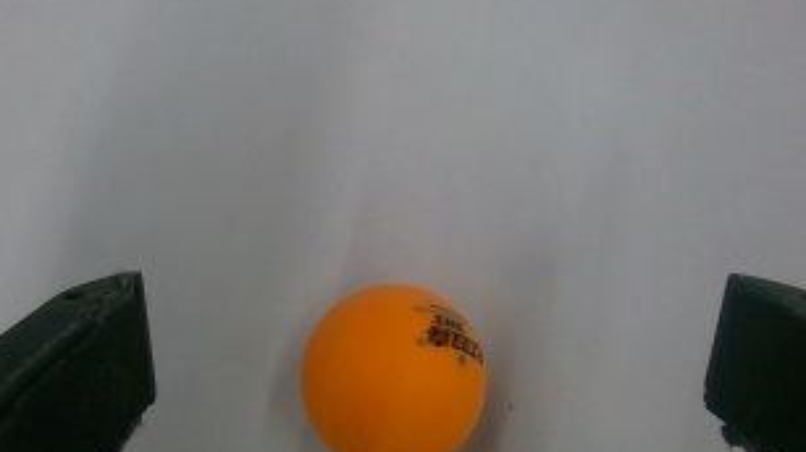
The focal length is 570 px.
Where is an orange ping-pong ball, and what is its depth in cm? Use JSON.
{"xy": [392, 377], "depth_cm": 11.4}
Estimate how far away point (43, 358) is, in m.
0.064
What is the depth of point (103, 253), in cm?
16.9
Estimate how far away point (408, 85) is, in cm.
16.5
